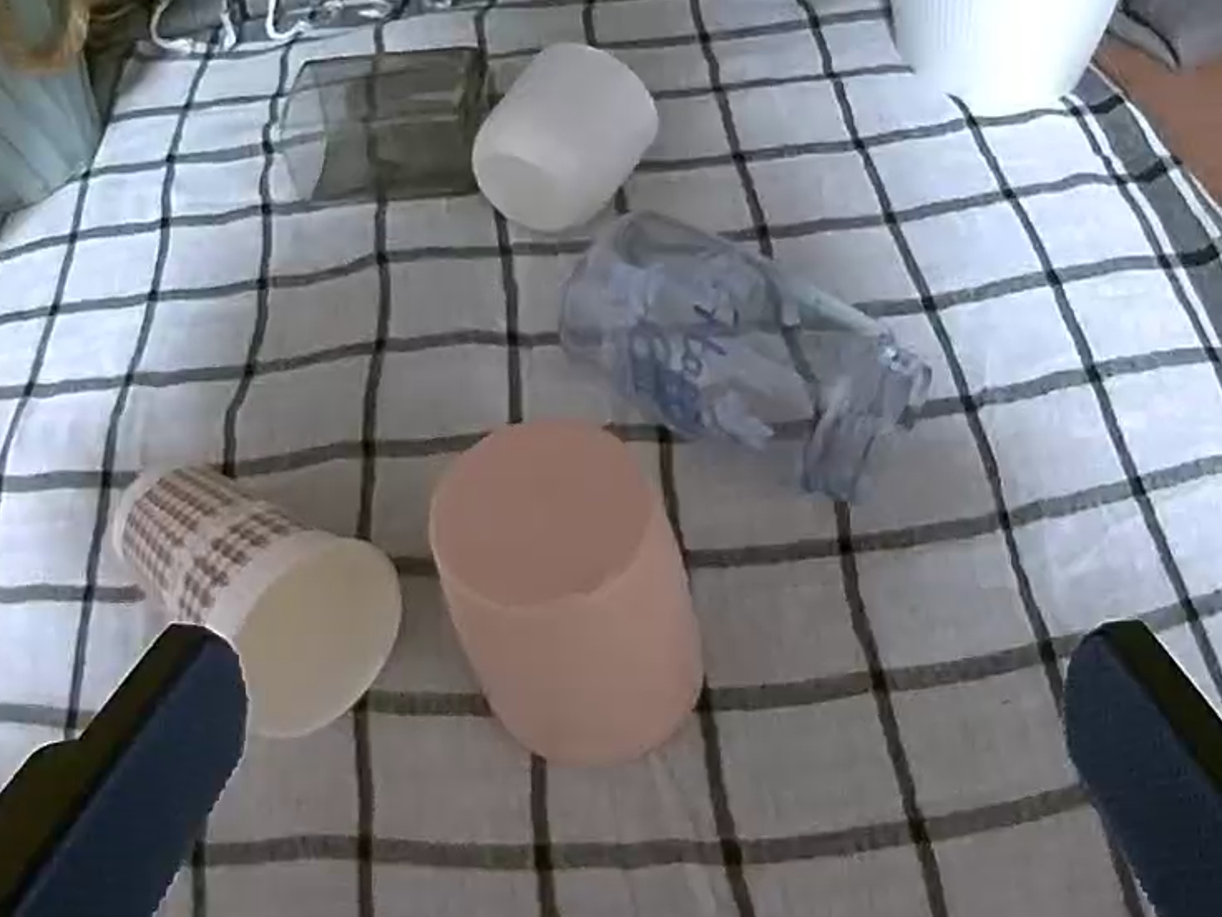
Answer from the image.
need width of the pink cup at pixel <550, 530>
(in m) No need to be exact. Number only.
0.06
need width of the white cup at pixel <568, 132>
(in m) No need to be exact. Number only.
0.08
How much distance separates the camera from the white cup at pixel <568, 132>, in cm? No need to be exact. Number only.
42
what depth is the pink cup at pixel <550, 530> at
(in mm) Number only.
244
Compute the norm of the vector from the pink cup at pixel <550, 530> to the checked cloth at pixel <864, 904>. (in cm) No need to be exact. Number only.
15
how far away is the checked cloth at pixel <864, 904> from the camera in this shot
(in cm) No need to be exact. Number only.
27
